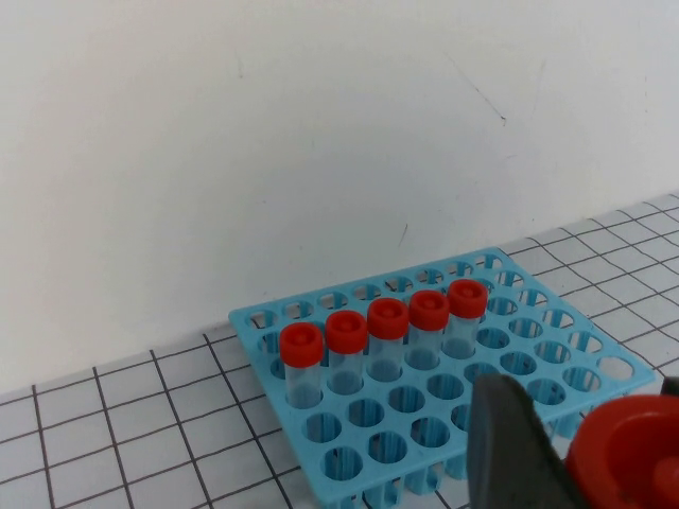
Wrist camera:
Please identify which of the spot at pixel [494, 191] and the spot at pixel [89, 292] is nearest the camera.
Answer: the spot at pixel [89, 292]
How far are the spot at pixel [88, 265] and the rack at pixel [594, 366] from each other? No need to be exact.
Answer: 41 cm
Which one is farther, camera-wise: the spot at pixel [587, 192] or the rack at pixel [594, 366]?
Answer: the spot at pixel [587, 192]
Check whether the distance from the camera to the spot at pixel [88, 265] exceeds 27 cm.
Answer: yes
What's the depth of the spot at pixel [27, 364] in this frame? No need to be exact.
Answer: 55 cm
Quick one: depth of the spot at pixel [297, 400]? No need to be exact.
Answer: 46 cm
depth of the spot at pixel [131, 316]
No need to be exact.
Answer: 57 cm
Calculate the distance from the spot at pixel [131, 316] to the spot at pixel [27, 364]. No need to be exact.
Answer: 9 cm
